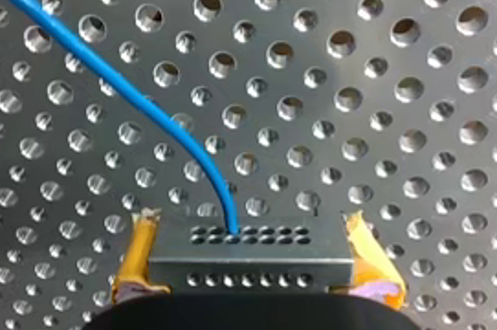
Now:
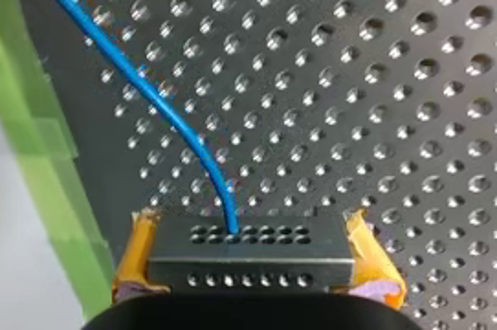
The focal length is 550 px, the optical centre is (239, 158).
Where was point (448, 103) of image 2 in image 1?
[266, 154]
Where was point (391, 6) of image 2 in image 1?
[181, 48]
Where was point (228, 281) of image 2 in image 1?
moved
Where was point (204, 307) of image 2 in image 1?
on the gripper
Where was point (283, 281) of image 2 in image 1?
moved
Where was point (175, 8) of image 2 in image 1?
out of view
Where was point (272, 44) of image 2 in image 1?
[54, 101]
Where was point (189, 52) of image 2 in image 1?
out of view
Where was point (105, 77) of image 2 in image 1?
out of view
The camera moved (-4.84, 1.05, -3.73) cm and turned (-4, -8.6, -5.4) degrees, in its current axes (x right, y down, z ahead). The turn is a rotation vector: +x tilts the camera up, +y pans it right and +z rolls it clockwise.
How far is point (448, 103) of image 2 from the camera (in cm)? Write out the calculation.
Match in image 1: (266, 154)
Lens distortion: small
With the camera's turn undone = (266, 154) rotated by (4, 8.6, 5.4) degrees = (352, 122)
Disparity in x = 352 − 448 = -96 px
Pixels from centre = 352 − 239 = 113 px
Depth = (focal length × move right − pixels from centre × move ahead) ÷ disparity = (550 × (-4.84) − 113 × (-3.73)) ÷ (-96) = (-2662 − (-421.49)) ÷ (-96) = -2240.51 ÷ (-96) = 23.3 cm
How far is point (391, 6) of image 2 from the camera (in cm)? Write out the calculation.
Match in image 1: (181, 48)
Lens distortion: small
With the camera's turn undone = (181, 48) rotated by (4, 8.6, 5.4) degrees = (276, 7)
Disparity in x = 276 − 391 = -115 px
Pixels from centre = 276 − 239 = 37 px
Depth = (focal length × move right − pixels from centre × move ahead) ÷ disparity = (550 × (-4.84) − 37 × (-3.73)) ÷ (-115) = (-2662 − (-138.01)) ÷ (-115) = -2523.99 ÷ (-115) = 21.9 cm
